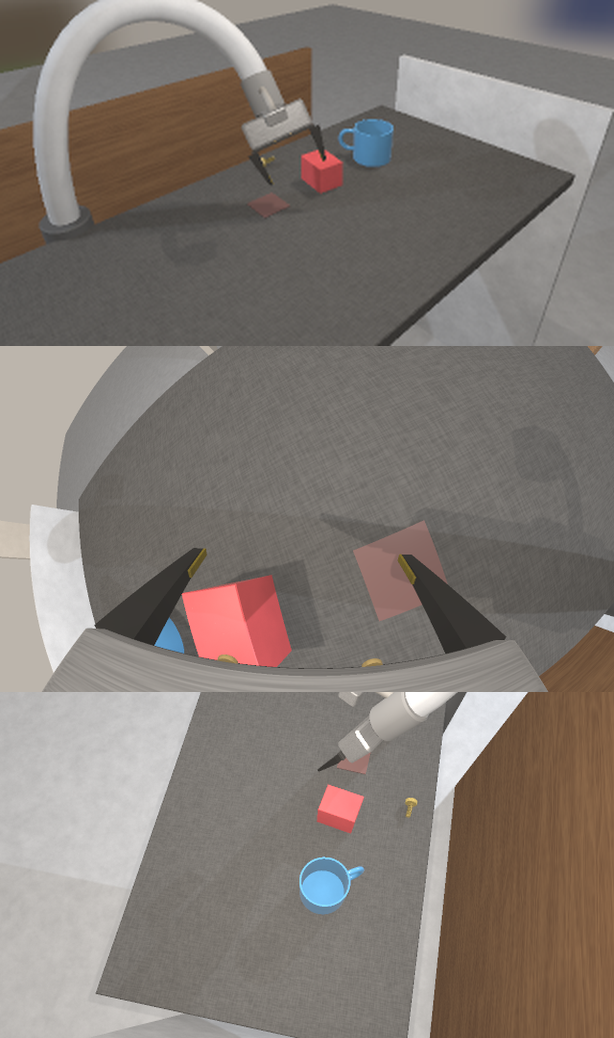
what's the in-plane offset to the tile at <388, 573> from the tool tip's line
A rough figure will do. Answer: Right 7 cm; down 4 cm
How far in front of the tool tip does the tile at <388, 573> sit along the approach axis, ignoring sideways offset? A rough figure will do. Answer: 4 cm
